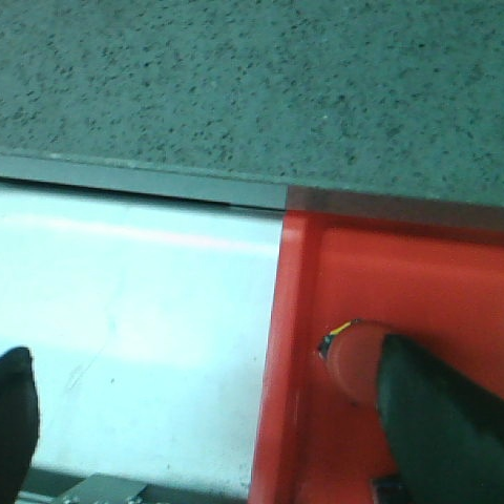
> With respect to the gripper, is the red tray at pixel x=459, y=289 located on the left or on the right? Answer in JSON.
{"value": "right"}
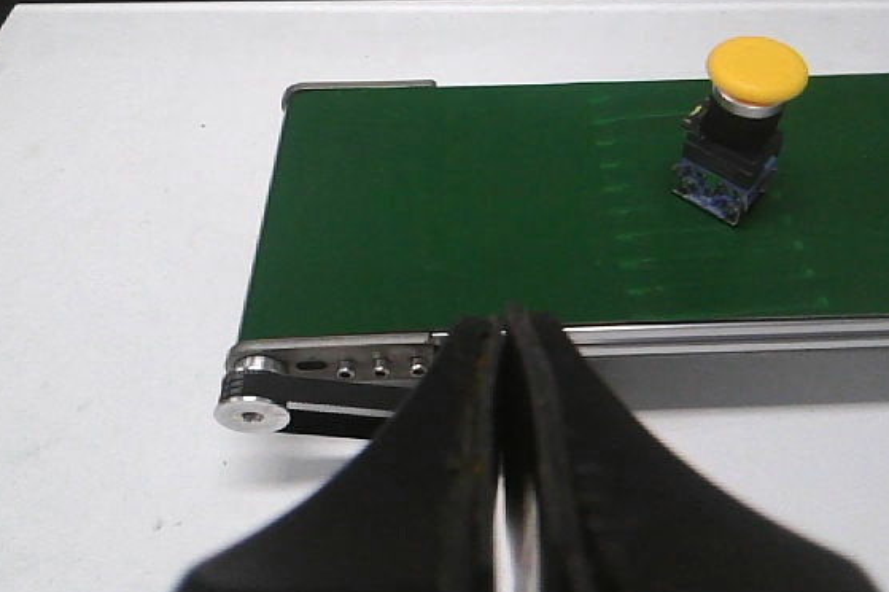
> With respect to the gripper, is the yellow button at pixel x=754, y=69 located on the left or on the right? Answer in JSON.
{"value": "right"}
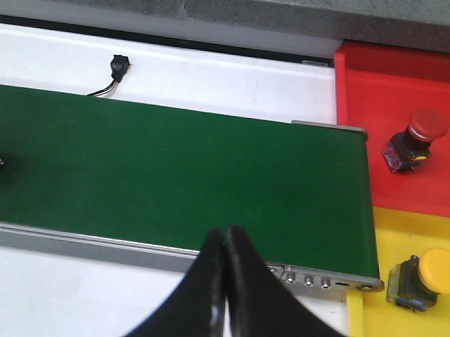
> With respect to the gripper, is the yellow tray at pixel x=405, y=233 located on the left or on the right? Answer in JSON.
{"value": "right"}
